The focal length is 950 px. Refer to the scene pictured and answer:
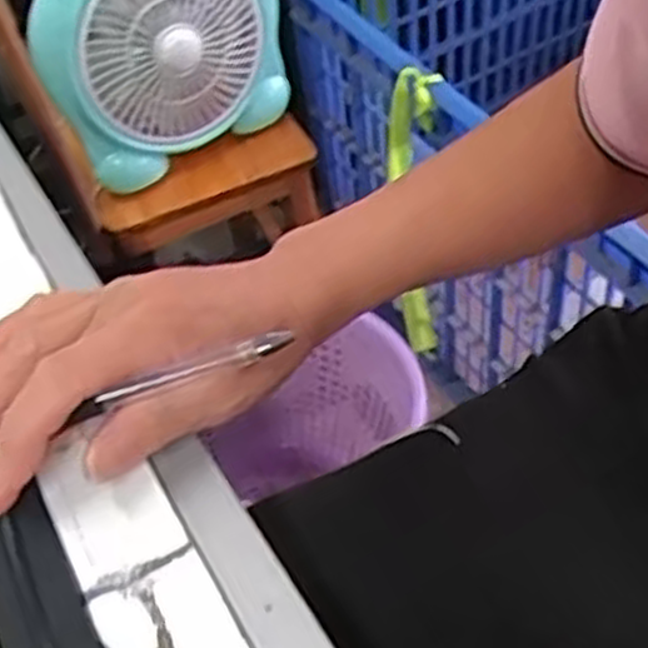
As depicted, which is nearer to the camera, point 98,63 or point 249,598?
point 249,598

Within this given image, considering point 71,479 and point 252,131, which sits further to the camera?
point 252,131

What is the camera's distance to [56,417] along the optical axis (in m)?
0.33

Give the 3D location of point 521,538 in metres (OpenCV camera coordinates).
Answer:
(0.100, 0.108, 0.483)

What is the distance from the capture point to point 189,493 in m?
0.36

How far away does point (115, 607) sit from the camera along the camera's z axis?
0.33m

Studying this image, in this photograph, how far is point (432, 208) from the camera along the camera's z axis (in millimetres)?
420

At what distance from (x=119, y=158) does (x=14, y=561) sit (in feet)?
2.03

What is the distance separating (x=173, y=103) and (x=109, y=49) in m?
0.08

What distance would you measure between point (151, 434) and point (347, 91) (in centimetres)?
83.3

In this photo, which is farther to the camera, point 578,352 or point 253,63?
point 253,63

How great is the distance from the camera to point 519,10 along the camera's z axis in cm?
127.9

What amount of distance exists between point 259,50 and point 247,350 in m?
0.63

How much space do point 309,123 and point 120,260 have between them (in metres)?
0.39

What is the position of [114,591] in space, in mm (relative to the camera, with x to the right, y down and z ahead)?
(-74, 94, 334)

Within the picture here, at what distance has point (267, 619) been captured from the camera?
33.1 centimetres

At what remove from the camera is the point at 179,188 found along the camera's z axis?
2.994 ft

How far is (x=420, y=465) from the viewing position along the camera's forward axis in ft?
1.62

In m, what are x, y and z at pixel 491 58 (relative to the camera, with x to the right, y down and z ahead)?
(0.231, -0.368, 1.309)

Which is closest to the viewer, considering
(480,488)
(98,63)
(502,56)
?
(480,488)

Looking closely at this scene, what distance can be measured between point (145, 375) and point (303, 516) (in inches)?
6.53

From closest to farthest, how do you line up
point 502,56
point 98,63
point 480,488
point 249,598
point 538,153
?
point 249,598, point 538,153, point 480,488, point 98,63, point 502,56

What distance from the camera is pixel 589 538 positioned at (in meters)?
0.48
